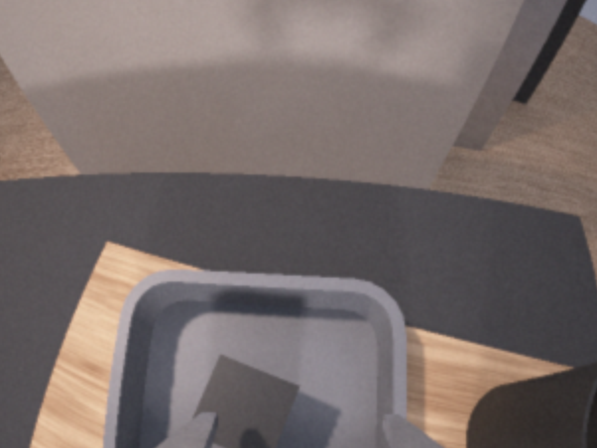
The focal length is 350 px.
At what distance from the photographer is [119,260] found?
244mm

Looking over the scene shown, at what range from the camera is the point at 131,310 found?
0.611 feet

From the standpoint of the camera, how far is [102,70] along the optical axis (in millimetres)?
535

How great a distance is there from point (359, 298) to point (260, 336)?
68 millimetres

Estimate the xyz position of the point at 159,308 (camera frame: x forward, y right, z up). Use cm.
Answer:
(21.8, -9.3, -5.5)

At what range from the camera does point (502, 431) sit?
0.150m

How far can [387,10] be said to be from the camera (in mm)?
440

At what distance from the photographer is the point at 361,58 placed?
0.521 m

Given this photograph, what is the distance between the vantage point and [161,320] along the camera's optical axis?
220mm

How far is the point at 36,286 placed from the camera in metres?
0.232

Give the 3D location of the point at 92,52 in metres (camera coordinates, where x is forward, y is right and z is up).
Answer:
(0.498, -0.350, 0.311)

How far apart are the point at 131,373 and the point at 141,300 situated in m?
0.045

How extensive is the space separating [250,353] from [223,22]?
477mm
